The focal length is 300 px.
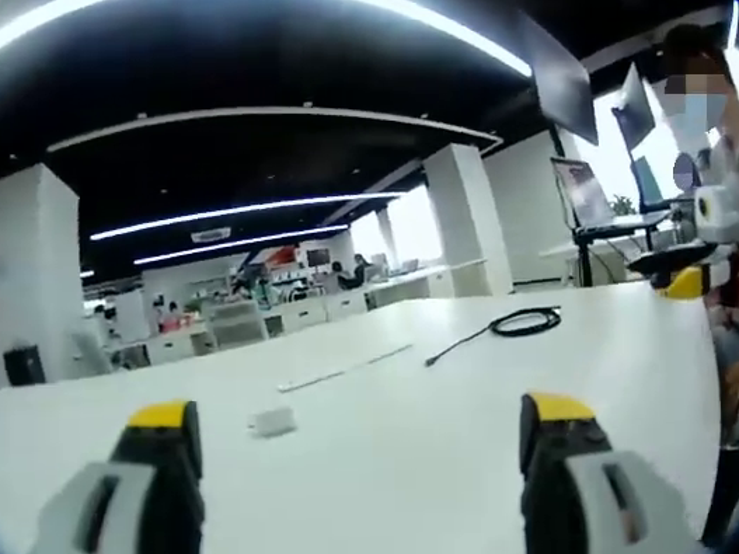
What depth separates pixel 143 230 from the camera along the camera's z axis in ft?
13.422

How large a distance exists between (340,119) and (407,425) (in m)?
3.615

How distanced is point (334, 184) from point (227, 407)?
5.155m

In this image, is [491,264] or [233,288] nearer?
[491,264]

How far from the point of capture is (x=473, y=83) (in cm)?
289.3

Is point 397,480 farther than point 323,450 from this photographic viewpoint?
No

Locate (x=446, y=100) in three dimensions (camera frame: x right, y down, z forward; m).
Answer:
(1.023, -2.256, 3.231)

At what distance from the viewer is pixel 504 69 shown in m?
2.626

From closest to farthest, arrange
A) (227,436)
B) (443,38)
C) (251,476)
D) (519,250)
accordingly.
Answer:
1. (251,476)
2. (227,436)
3. (443,38)
4. (519,250)

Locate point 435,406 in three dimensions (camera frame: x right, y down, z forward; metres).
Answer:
(0.081, 0.157, 0.331)

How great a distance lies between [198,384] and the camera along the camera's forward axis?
1.884 ft

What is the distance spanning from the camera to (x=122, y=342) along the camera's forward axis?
68.79 inches

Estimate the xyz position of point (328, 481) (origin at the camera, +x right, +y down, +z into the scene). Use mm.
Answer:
(-34, 186, 220)

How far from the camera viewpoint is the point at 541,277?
4.715 m

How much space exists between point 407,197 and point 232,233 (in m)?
3.703

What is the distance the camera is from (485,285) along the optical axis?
4.225 m

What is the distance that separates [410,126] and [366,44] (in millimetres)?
1882

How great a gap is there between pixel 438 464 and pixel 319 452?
0.130 metres

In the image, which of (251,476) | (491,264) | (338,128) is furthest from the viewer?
(491,264)

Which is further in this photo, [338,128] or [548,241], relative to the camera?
[548,241]

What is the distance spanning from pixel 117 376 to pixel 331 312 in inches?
77.11

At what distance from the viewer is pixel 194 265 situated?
519.9 centimetres

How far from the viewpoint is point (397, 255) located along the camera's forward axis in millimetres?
6109
